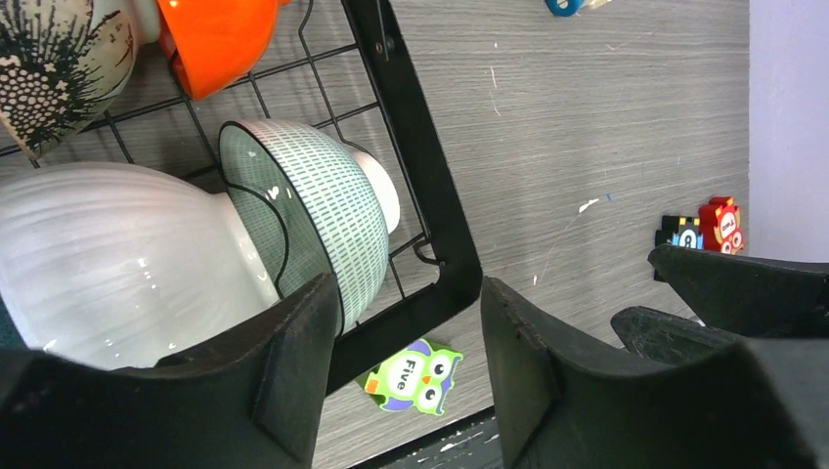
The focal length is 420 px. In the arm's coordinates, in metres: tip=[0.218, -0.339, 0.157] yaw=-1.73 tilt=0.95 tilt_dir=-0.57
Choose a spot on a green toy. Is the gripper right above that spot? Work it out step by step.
Green toy: pixel (410, 383)
Where the gripper would land: (370, 277)
Gap right in the image ≈ 0.069 m
Gap up in the image ≈ -0.088 m
Image right, in the arm's axes = (cos(yaw), sin(yaw)) = (cos(-1.73), sin(-1.73)) = (-0.159, -0.987)
Image up, in the arm's axes = (-sin(yaw), cos(yaw)) = (0.987, -0.159)
Move = gap right × image right + gap up × image up = 0.069 × (-0.159, -0.987) + (-0.088) × (0.987, -0.159) = (-0.098, -0.054) m
Target = tip + move = (0.218, -0.339) + (-0.098, -0.054) = (0.120, -0.393) m
Length of the move = √((-0.098)² + (-0.054)²) = 0.112 m
Lined up (within 0.02 m)? 0.112 ≥ 0.02, so no
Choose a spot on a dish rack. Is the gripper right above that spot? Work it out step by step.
Dish rack: pixel (424, 308)
Where the gripper would land: (370, 277)
Gap right in the image ≈ 0.063 m
Gap up in the image ≈ -0.029 m
Image right, in the arm's axes = (cos(yaw), sin(yaw)) = (cos(-1.73), sin(-1.73)) = (-0.159, -0.987)
Image up, in the arm's axes = (-sin(yaw), cos(yaw)) = (0.987, -0.159)
Move = gap right × image right + gap up × image up = 0.063 × (-0.159, -0.987) + (-0.029) × (0.987, -0.159) = (-0.039, -0.058) m
Target = tip + move = (0.218, -0.339) + (-0.039, -0.058) = (0.179, -0.397) m
Length of the move = √((-0.039)² + (-0.058)²) = 0.070 m
Lined up (within 0.02 m)? 0.070 ≥ 0.02, so no
